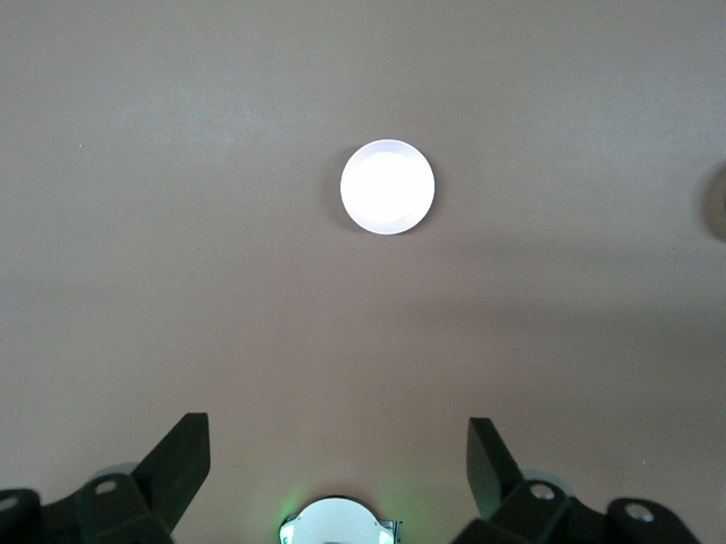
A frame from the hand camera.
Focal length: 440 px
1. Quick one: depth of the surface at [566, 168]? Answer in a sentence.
It's 59.3 centimetres away.
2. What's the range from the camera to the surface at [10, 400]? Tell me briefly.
68.6 centimetres or so.
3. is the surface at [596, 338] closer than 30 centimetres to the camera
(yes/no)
No
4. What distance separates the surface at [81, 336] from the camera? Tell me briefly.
Roughly 66.1 centimetres.
